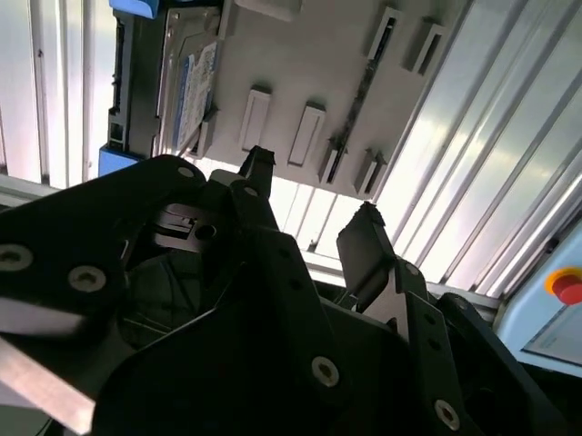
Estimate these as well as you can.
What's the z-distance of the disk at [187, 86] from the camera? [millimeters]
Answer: 203 mm
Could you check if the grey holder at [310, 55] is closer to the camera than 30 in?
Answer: yes
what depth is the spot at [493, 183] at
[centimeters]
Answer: 35.0 cm
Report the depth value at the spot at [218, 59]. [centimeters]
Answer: 28.6 cm
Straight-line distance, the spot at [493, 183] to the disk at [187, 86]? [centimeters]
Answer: 29.8 cm
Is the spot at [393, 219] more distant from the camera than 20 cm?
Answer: yes
